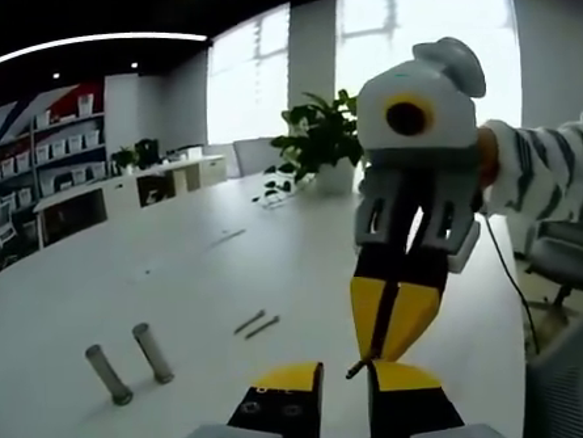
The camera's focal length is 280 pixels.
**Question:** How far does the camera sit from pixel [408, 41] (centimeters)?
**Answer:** Pixel [408, 41] sits about 204.8 centimeters away.

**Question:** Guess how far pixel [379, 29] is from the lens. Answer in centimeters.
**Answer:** Somewhere near 217.7 centimeters.

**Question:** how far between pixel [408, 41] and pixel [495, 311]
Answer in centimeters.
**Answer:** I get 264.0 centimeters.

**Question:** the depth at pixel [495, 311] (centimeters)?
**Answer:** 27.7 centimeters from the camera.

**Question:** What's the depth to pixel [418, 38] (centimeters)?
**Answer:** Somewhere near 197.8 centimeters.

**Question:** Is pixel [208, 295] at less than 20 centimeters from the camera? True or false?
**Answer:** False

